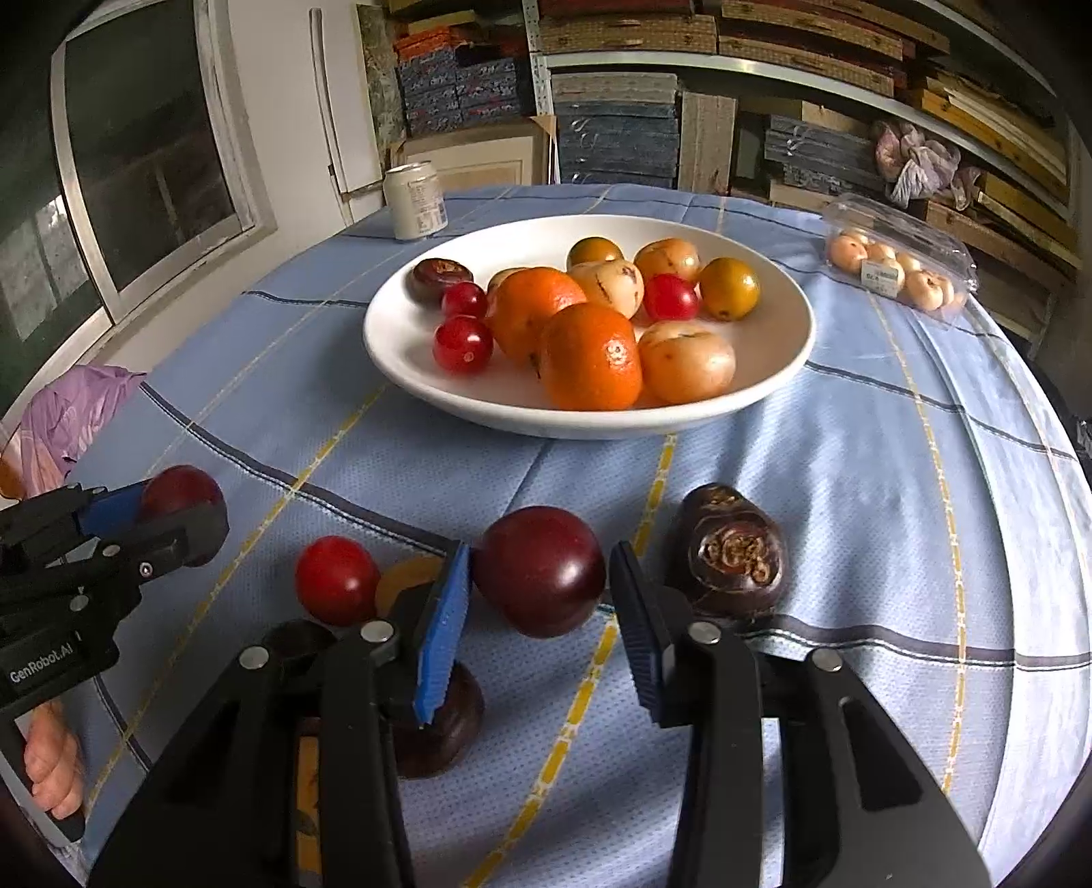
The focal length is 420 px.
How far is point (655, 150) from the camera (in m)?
1.015
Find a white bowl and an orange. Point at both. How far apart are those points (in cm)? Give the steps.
White bowl: at (771, 340), depth: about 19.3 cm
Orange: at (589, 362), depth: about 14.6 cm
Difference across the image: about 10.9 cm
Depth difference = 19.3 - 14.6 = 4.7 cm
Total distance = sqrt(difference across the image^2 + depth difference^2) = sqrt(10.9^2 + 4.7^2) = 11.9 cm
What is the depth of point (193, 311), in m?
0.865
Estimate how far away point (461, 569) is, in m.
0.107
